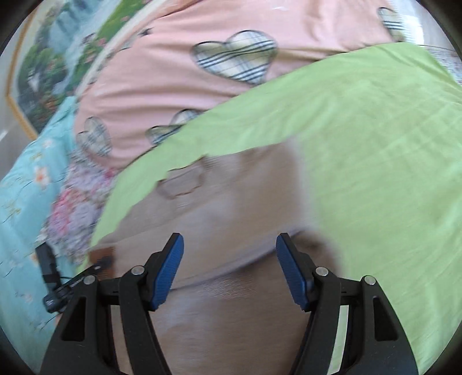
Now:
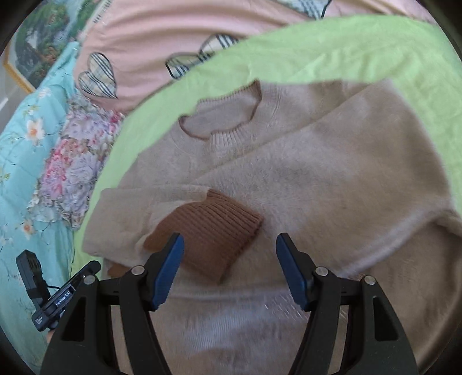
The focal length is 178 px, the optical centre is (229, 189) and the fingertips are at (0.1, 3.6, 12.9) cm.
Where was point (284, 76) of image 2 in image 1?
[225, 147]
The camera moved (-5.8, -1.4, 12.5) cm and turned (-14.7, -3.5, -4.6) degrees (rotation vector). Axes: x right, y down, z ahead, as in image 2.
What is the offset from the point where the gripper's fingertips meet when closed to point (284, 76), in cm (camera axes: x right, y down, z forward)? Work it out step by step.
Same point in image 1: (225, 147)
Lens distortion: too large to triangulate
Depth by eye ~ 21.8 cm
Right of the camera ~ 8.2 cm
Down from the camera ~ -16.9 cm
Offset = (right, down, depth) - fingertips = (8.2, -16.9, 21.8) - (0.1, 3.6, 12.9) = (8.1, -20.5, 8.9) cm
Between the fingers? no
